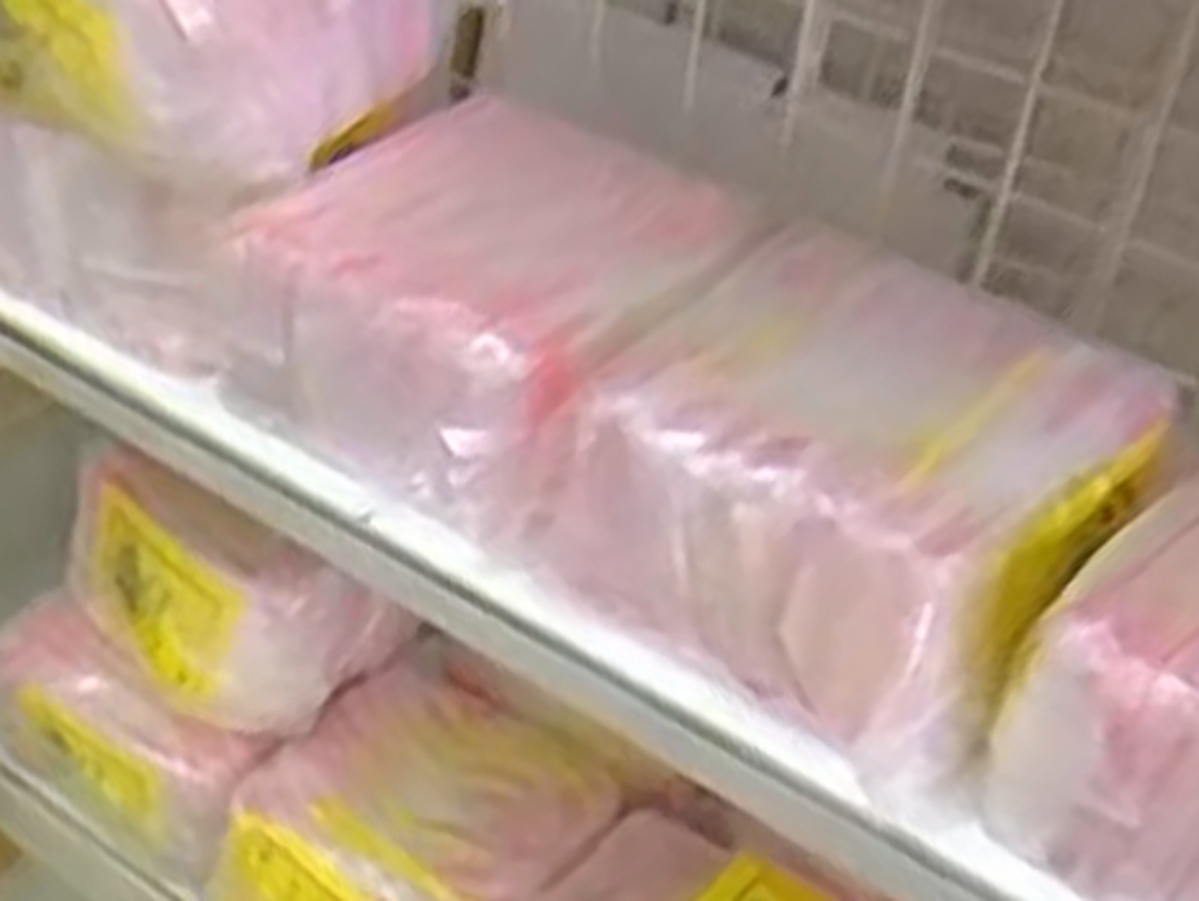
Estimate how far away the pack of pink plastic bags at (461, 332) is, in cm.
76.6
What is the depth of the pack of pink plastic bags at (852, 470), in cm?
67.6
